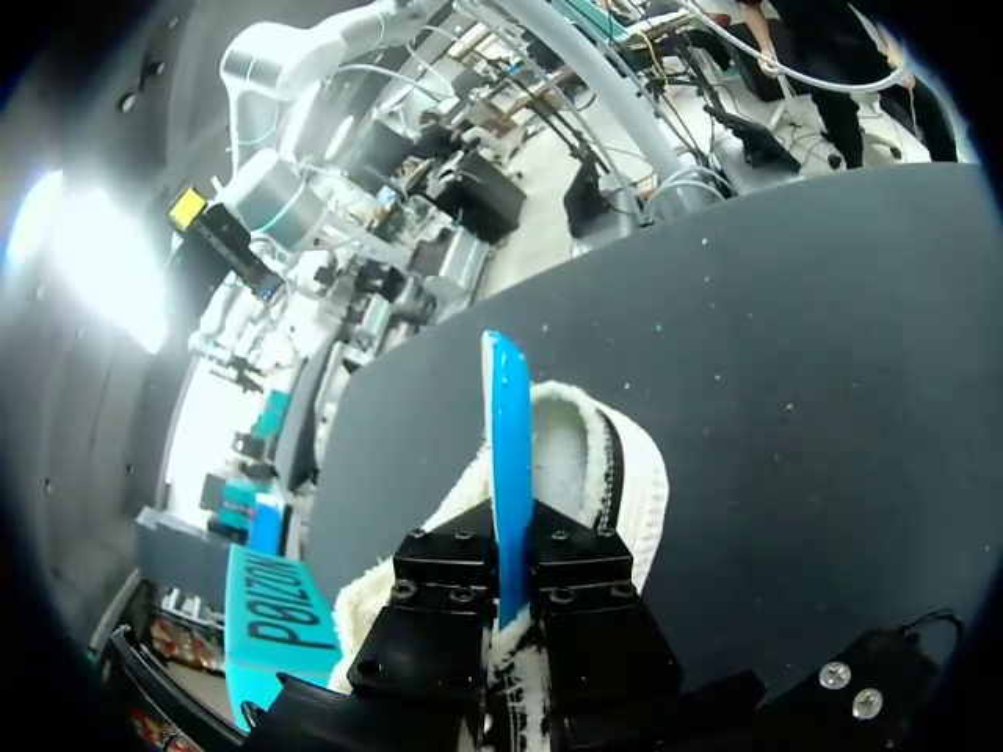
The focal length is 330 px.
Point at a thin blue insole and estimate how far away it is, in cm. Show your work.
Location: (503, 456)
Opposite edges: (491, 480), (532, 477)
Apparent span = sqrt((532 - 491)**2 + (480 - 477)**2) = 41 px
Real span ~ 1.1 cm
Distance from the camera = focal length * real span / apparent span = 330 * 1.1 / 41 = 8.9 cm
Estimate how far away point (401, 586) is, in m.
0.067
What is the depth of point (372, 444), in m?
0.404
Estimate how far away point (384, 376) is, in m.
0.465
